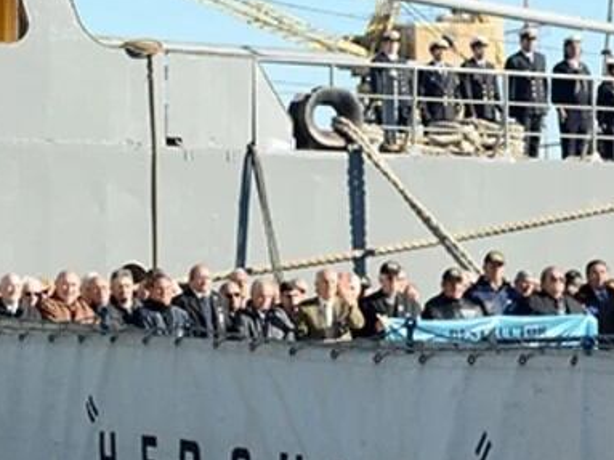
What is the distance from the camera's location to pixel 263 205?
746 inches

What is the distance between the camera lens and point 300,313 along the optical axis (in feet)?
52.1

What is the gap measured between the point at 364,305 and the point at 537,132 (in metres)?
4.65

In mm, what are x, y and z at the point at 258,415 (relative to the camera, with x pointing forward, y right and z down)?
(9117, -180, 695)

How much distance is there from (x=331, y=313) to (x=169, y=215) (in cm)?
287

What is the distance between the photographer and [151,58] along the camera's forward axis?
18468 mm

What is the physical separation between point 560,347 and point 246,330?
7.13 meters

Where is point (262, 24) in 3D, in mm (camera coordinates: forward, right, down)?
(24084, -442, -2019)

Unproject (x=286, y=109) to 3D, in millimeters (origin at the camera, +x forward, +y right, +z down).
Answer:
(19597, -167, -963)

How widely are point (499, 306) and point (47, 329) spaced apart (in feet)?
22.3

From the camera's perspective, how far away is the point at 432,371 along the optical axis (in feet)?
27.1

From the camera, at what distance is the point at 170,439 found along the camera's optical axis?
9.70m

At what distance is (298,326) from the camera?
15.8 m

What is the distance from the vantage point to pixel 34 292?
15157 mm

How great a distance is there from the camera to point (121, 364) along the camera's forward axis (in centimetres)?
1007

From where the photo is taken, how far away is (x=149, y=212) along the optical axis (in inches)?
725
